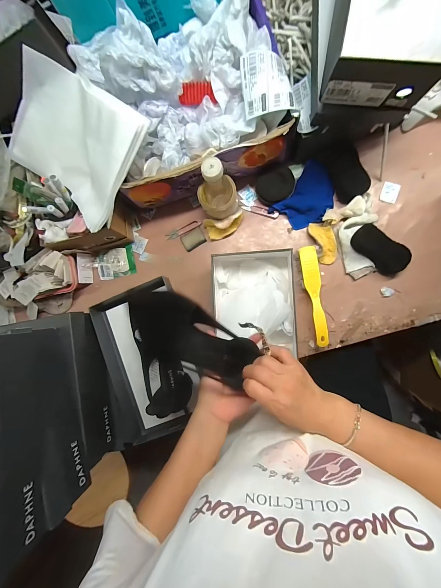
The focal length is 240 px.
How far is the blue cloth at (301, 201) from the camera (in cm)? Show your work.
Edges: (328, 176), (289, 223)
Physical size across the view ≈ 14.5 cm
Size in pixels = sqrt((328 - 289)^2 + (223 - 176)^2) = 61 px
Depth = focal length * physical size / size in pixels = 240 * 14.5 / 61 = 57.0 cm
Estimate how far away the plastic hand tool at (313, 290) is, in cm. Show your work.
Edges: (306, 246), (323, 348)
Physical size across the view ≈ 23.7 cm
Size in pixels = sqrt((323 - 306)^2 + (348 - 246)^2) = 103 px
Depth = focal length * physical size / size in pixels = 240 * 23.7 / 103 = 55.2 cm
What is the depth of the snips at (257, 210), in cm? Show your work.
Edges: (240, 204), (278, 216)
Physical size across the view ≈ 10.0 cm
Size in pixels = sqrt((278 - 240)^2 + (216 - 204)^2) = 40 px
Depth = focal length * physical size / size in pixels = 240 * 10.0 / 40 = 60.0 cm
